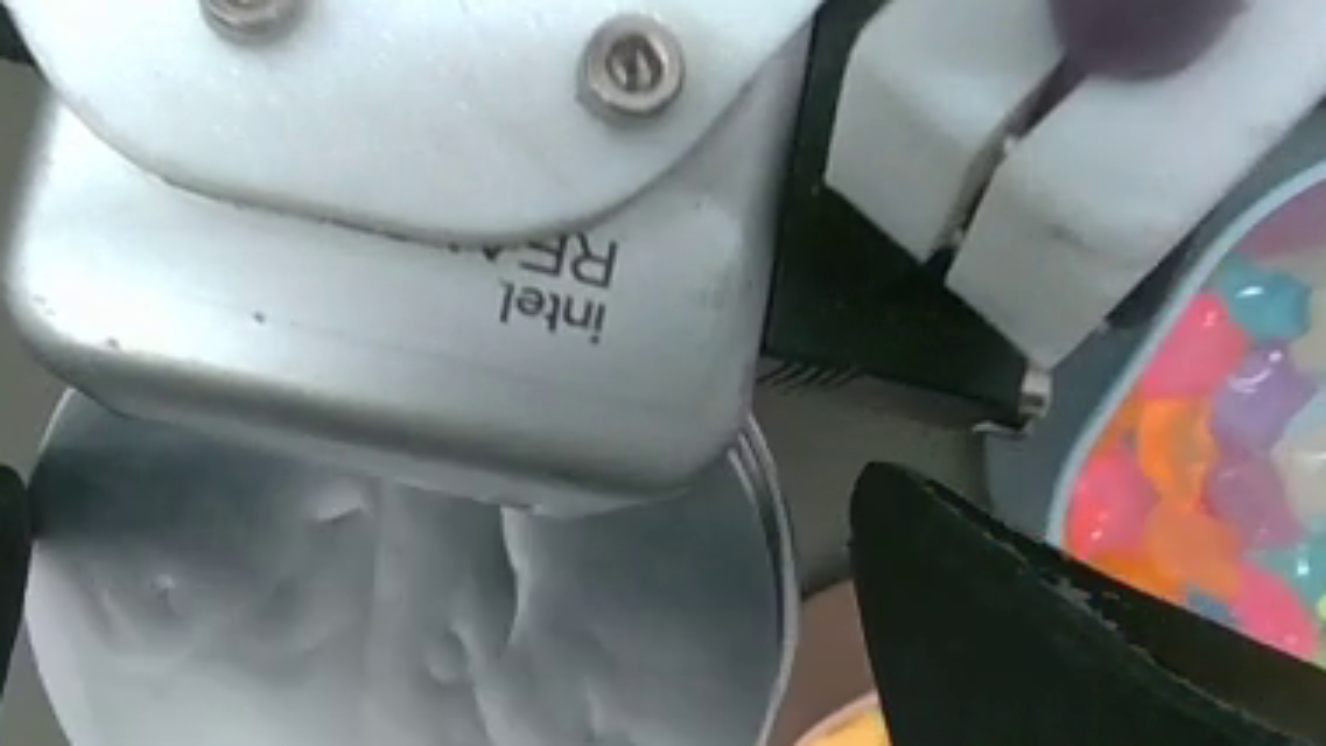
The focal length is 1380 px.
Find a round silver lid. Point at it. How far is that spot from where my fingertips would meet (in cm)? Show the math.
Where the fingertips would meet: at (437, 507), depth ~ 14.9 cm
Round silver lid: at (421, 726), depth ~ 15.1 cm
Forward = object depth - fingertip depth = 15.1 - 14.9 = 0.2 cm
Right of the fingertips ~ -0.2 cm
Down from the fingertips ~ 2.5 cm
Total distance = sqrt(forward**2 + right**2 + down**2) = sqrt(0.2**2 + (-0.2)**2 + 2.5**2) = 2.5 cm
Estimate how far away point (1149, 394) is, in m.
0.238
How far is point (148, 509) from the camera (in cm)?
14.6
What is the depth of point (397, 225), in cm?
7.3
